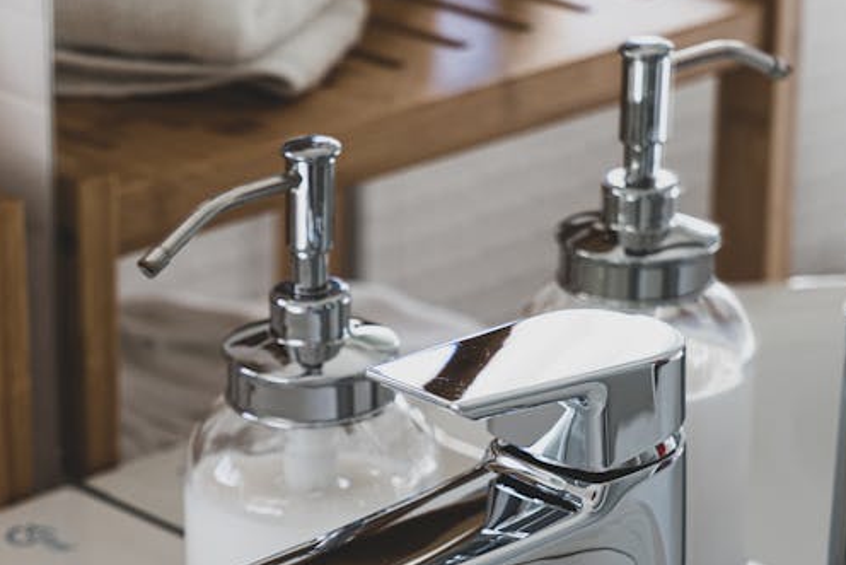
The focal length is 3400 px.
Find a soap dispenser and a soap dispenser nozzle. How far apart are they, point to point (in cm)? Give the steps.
Soap dispenser: at (282, 499), depth ~ 93.1 cm
Soap dispenser nozzle: at (297, 306), depth ~ 90.7 cm
Gap across the image ~ 5.2 cm
Depth gap = 93.1 - 90.7 = 2.4 cm
Straight-line distance = sqrt(gap across the image**2 + depth gap**2) = sqrt(5.2**2 + 2.4**2) = 5.7 cm
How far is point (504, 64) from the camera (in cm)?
106.4
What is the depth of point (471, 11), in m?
1.080
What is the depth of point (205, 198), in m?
1.105
